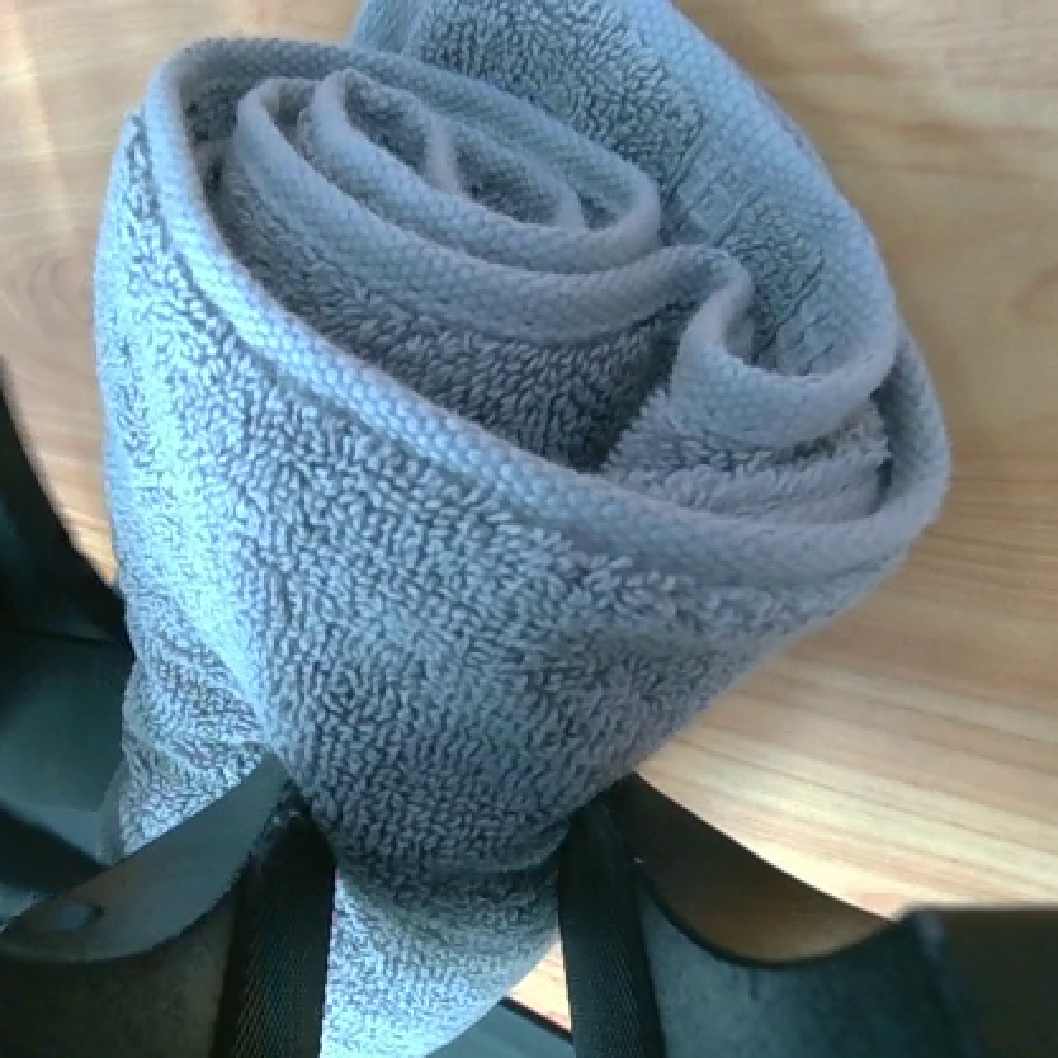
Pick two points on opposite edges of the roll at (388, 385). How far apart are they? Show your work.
Actual size ≈ 8.7 cm
Edges: (162, 67), (651, 753)
Size in the image = sqrt((651 - 162)^2 + (753 - 67)^2) = 842 px
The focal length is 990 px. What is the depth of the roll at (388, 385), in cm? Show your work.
Distance from the camera = focal length * actual size / size in the image = 990 * 8.7 / 842 = 10.2 cm
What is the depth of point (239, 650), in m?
0.103
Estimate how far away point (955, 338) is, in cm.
11.6
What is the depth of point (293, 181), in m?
0.093
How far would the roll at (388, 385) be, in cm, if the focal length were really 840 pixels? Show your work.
Distance from the camera = focal length * actual size / size in the image = 840 * 8.7 / 842 = 8.7 cm
